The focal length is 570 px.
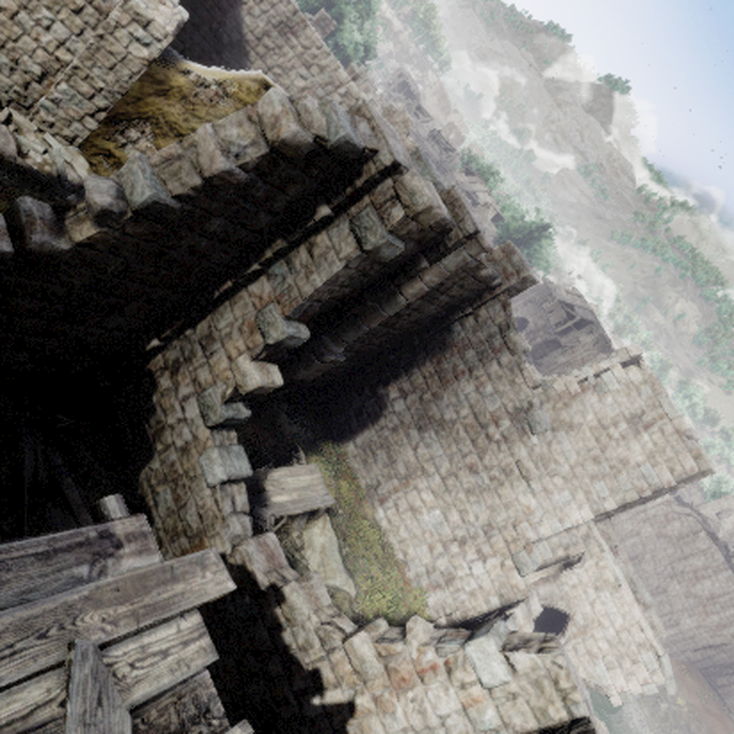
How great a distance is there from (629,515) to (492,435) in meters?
36.5

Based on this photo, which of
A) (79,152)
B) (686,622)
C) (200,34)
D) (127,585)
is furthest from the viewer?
(686,622)

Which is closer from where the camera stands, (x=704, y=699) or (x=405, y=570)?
(x=405, y=570)

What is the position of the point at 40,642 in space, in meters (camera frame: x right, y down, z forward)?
(-1.80, 1.52, 3.11)

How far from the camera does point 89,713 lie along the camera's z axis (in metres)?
3.04

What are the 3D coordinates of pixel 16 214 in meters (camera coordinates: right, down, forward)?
(-4.75, -2.06, 7.82)

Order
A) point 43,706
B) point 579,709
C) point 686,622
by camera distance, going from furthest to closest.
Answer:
point 686,622 → point 579,709 → point 43,706

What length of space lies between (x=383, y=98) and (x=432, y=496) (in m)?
43.3

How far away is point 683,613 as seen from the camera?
134ft

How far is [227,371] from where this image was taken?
422 inches

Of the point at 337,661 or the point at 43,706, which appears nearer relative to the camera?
the point at 43,706

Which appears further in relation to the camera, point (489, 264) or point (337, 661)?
point (489, 264)

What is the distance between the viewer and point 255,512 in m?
13.6

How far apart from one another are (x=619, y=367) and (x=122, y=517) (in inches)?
791

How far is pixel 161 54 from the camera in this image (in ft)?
49.4

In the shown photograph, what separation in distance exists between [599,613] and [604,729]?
14.2 m

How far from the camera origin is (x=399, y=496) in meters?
18.9

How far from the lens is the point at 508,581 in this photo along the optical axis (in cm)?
1716

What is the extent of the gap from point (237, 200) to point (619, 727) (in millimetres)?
39401

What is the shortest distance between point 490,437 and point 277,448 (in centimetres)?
657

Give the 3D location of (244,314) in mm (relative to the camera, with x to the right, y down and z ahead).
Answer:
(-2261, -963, 10656)

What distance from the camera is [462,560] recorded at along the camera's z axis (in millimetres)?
17816

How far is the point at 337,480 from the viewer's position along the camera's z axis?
1865cm
